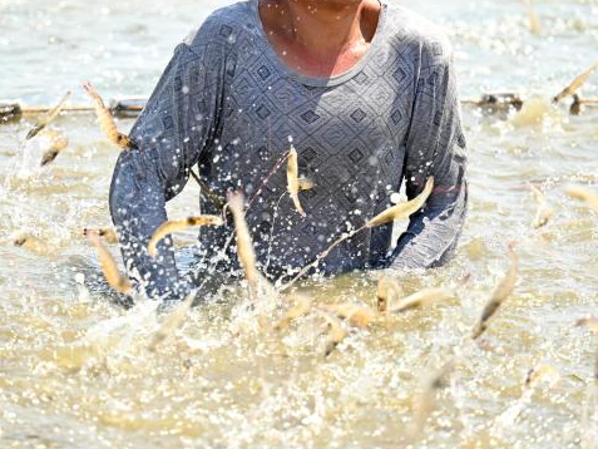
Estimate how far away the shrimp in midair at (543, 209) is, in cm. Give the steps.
Edge pixels: (535, 183), (536, 230)
Actual span ≈ 15.6 cm
Apparent span = √((536 − 535)² + (230 − 183)²) = 47 px
Focal length ≈ 1510 px
Depth = focal length × actual span ÷ apparent span = 1510 × 15.6 ÷ 47 = 501.2 cm
